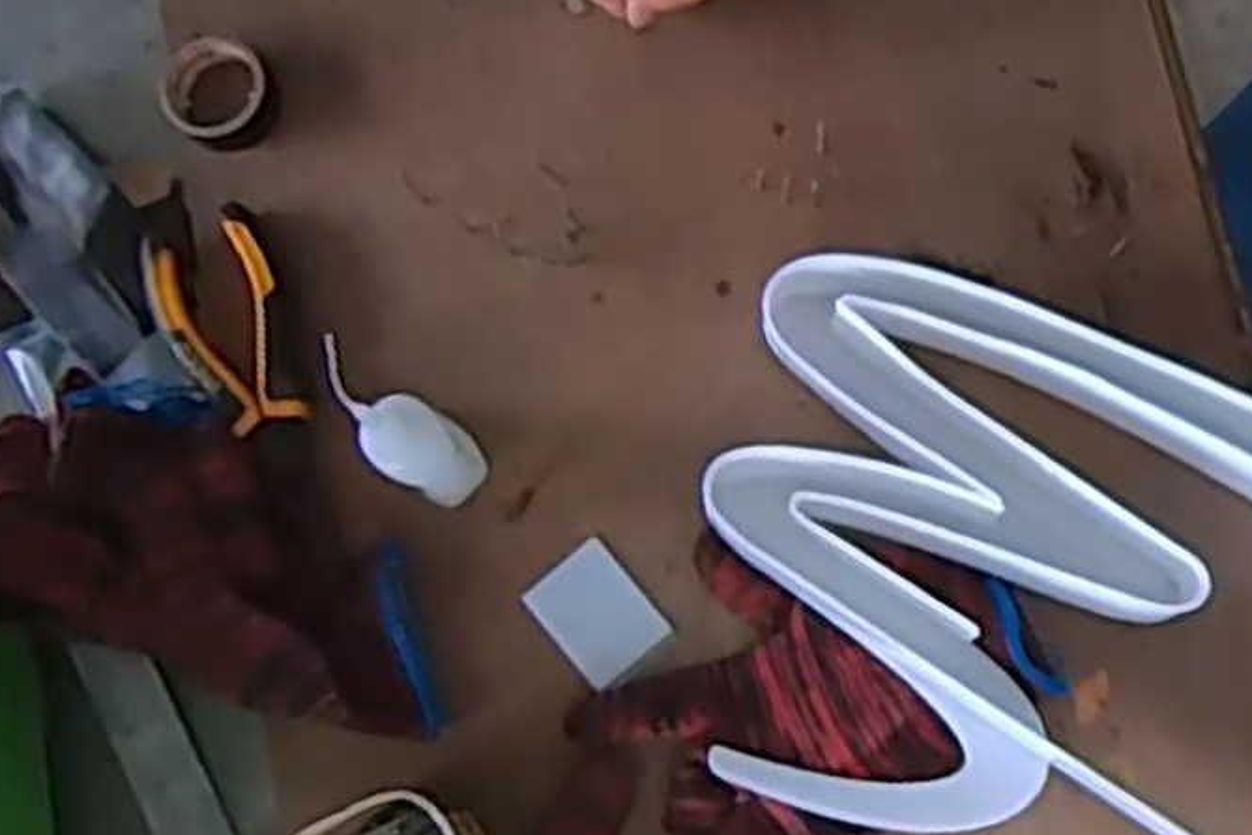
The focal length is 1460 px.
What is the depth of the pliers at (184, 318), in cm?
60.1
